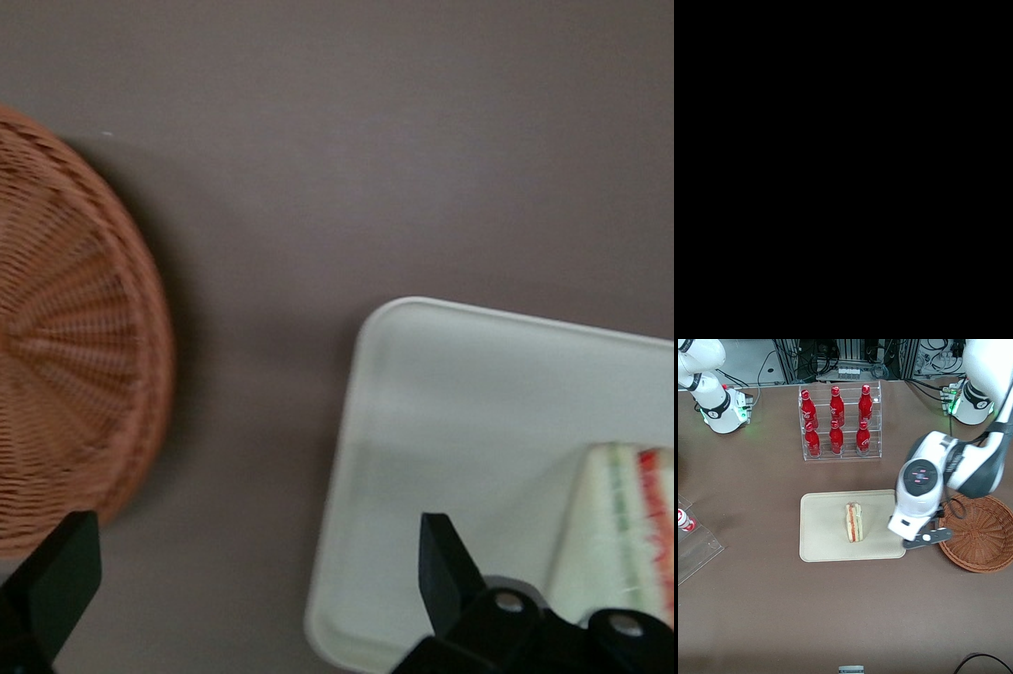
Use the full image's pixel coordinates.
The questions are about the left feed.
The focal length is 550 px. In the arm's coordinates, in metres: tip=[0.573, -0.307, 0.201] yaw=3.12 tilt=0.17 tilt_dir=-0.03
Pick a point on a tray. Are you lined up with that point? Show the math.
Tray: pixel (455, 407)
Going straight down, the gripper lands at: (335, 375)
Error right in the image ≈ 0.076 m
Error up in the image ≈ -0.018 m
Image right, in the arm's axes = (cos(yaw), sin(yaw)) = (cos(3.12), sin(3.12)) = (-1.000, 0.022)
Image up, in the arm's axes = (-sin(yaw), cos(yaw)) = (-0.022, -1.000)
Move = error right × image right + error up × image up = 0.076 × (-1.000, 0.022) + (-0.018) × (-0.022, -1.000) = (-0.076, 0.020) m
Target = tip + move = (0.573, -0.307) + (-0.076, 0.020) = (0.497, -0.287) m
Length of the move = √((-0.076)² + 0.020²) = 0.079 m
Lined up (within 0.02 m)? 0.079 ≥ 0.02, so no
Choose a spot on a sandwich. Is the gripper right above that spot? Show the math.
Sandwich: pixel (631, 541)
Going straight down, the gripper lands at: (335, 375)
Error right in the image ≈ 0.173 m
Error up in the image ≈ -0.085 m
Image right, in the arm's axes = (cos(yaw), sin(yaw)) = (cos(3.12), sin(3.12)) = (-1.000, 0.022)
Image up, in the arm's axes = (-sin(yaw), cos(yaw)) = (-0.022, -1.000)
Move = error right × image right + error up × image up = 0.173 × (-1.000, 0.022) + (-0.085) × (-0.022, -1.000) = (-0.171, 0.089) m
Target = tip + move = (0.573, -0.307) + (-0.171, 0.089) = (0.402, -0.218) m
Length of the move = √((-0.171)² + 0.089²) = 0.193 m
Lined up (within 0.02 m)? 0.193 ≥ 0.02, so no
